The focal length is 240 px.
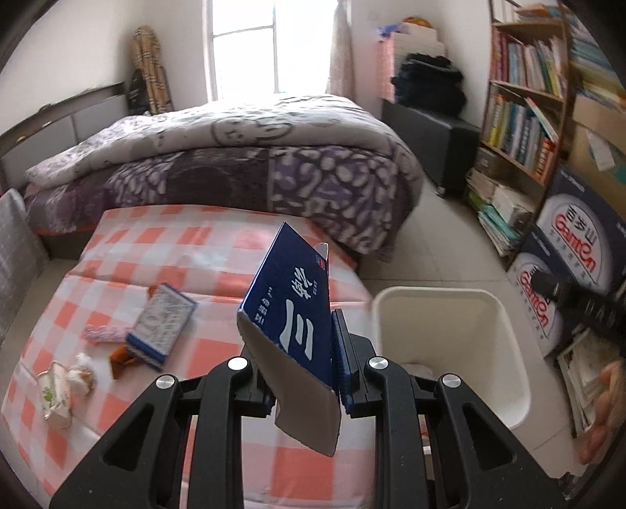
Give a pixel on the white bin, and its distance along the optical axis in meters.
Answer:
(450, 298), 0.315 meters

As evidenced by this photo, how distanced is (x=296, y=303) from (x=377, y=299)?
0.244m

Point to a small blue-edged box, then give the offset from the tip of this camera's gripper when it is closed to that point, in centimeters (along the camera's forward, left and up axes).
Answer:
(162,321), offset (11.8, 17.6, -4.1)

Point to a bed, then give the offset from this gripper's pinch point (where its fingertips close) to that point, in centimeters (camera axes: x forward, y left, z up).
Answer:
[235,157], offset (35.5, 16.2, 26.2)

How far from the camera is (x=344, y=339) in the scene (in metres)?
0.088

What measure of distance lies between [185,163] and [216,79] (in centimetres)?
228.5

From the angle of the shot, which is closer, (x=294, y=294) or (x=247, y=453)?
(x=294, y=294)

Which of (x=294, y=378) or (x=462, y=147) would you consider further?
(x=462, y=147)

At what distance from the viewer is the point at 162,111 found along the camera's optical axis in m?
1.874

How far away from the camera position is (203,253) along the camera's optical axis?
0.373m

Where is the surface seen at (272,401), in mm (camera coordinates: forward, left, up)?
(66, 11, -45)

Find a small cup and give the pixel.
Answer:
[55,388]

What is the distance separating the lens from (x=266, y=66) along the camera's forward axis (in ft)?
6.067

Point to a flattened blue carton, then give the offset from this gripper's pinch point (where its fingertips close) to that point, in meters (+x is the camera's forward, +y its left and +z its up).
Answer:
(294, 305), offset (-0.048, 0.005, 0.019)

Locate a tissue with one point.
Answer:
[82,370]

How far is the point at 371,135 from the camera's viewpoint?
1.591ft

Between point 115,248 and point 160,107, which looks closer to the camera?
point 115,248

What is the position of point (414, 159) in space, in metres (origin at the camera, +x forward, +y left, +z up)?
(0.555, -0.281, 0.265)

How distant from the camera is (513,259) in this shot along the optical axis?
65.3cm

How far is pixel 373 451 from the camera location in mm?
172

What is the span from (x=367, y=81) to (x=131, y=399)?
2.610 m

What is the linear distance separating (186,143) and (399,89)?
154.2 centimetres

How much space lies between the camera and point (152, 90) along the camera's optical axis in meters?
1.602
